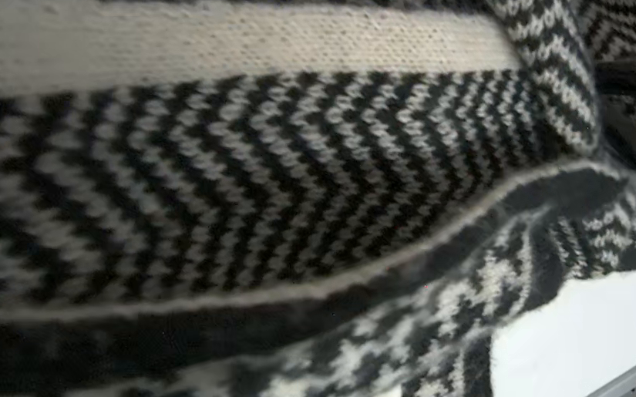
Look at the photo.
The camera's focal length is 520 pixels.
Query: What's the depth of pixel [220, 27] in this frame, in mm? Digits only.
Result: 143
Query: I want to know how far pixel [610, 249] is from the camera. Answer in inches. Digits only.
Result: 6.8
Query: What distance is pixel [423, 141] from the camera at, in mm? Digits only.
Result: 163
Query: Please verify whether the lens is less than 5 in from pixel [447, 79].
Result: No
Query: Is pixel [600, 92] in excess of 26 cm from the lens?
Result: No
